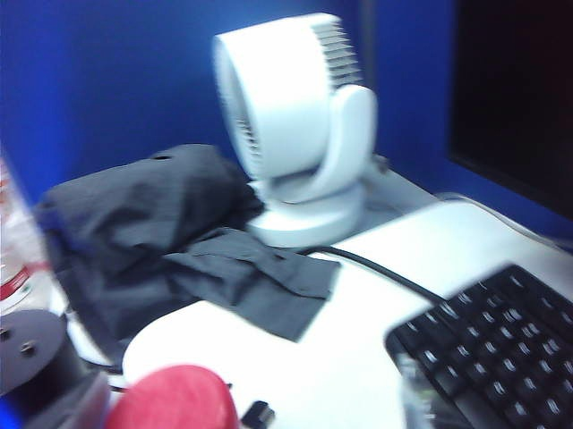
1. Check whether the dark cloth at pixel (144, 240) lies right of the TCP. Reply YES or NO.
NO
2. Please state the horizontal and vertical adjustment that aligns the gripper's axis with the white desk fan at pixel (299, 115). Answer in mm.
Aligning the claw with the white desk fan at pixel (299, 115) in gripper coordinates takes 10 mm to the right and 71 mm down.
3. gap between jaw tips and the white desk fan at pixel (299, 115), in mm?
Around 413 mm to the white desk fan at pixel (299, 115).
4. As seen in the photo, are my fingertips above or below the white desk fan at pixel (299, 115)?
The fingertips appear below the white desk fan at pixel (299, 115) in the photo.
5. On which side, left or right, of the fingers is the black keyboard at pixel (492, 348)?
I'm going with right.
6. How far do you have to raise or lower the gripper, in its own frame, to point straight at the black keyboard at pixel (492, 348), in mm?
The TCP, moving up or down in gripper coordinates to center on the black keyboard at pixel (492, 348), needs to go 183 mm down.
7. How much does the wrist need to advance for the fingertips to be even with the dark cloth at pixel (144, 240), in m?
Close to 0.305 m.
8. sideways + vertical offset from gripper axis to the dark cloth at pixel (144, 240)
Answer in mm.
To line the gripper up with the dark cloth at pixel (144, 240) in its own frame, it should move 161 mm to the left and 181 mm down.
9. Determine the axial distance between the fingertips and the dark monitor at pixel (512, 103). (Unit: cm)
I'd say 23.5 cm.
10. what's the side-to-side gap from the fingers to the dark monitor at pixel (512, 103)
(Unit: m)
Roughly 0.164 m to the right for the dark monitor at pixel (512, 103).
